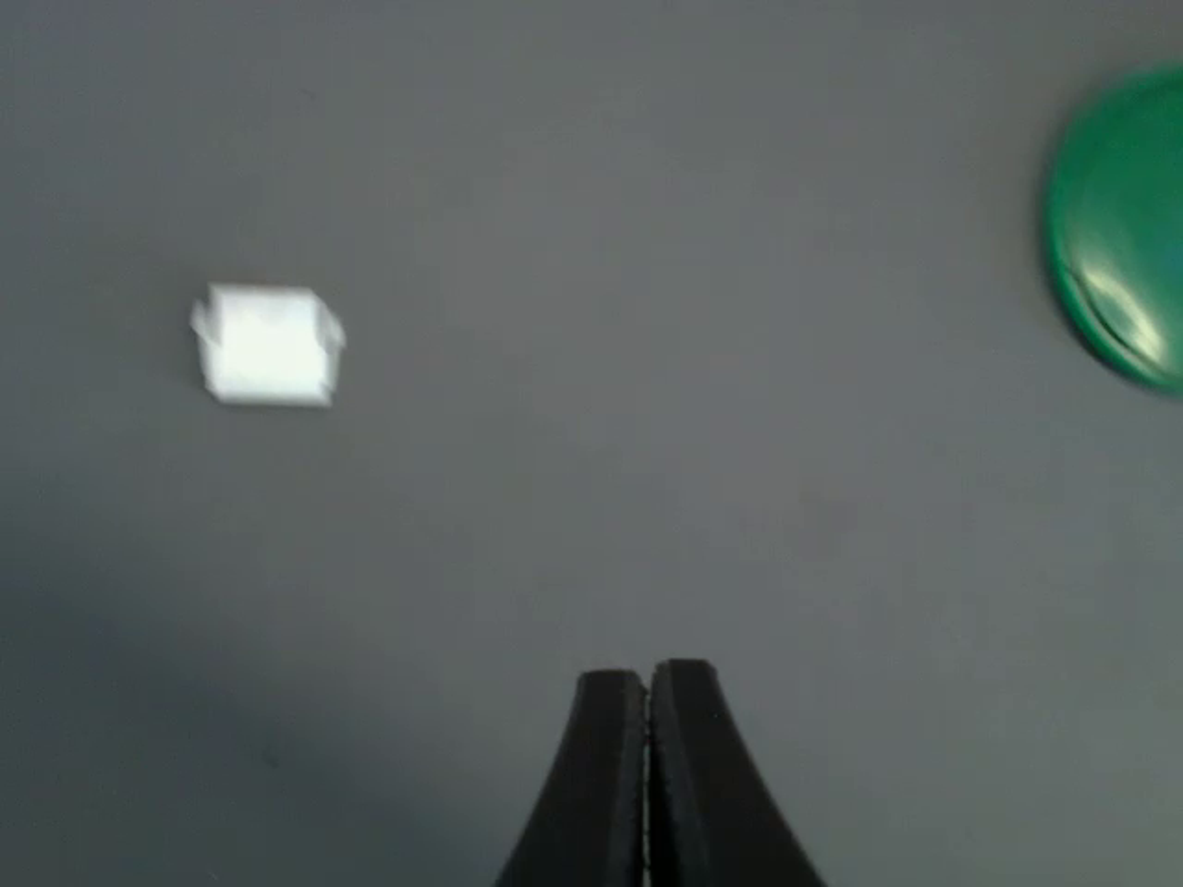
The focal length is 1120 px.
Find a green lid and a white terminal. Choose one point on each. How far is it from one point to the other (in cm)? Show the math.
Green lid: pixel (1122, 224), depth ≈ 30.8 cm
White terminal: pixel (270, 348), depth ≈ 25.9 cm
Gap in the image plane ≈ 22.1 cm
Depth gap = 30.8 - 25.9 = 4.9 cm
Total distance = √(gap in the image plane² + depth gap²) = √(22.1² + 4.9²) = 22.6 cm
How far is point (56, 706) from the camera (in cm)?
25.7
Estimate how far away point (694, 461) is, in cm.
28.7
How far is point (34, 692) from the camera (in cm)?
25.6
